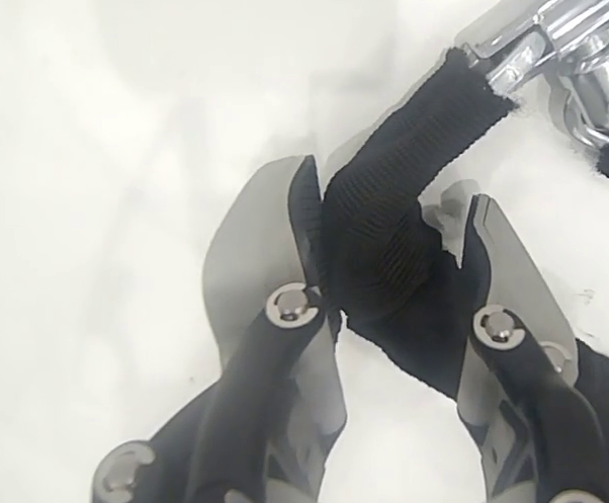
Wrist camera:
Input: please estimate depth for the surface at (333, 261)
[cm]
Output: About 11.5 centimetres.
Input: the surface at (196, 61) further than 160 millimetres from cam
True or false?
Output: False.
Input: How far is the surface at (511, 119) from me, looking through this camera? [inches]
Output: Close to 4.5 inches.
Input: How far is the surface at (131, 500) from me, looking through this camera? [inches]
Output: I'd say 3.0 inches.
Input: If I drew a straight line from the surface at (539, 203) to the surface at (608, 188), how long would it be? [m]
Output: Around 0.019 metres.
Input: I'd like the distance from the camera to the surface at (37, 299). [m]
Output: Its depth is about 0.163 metres.
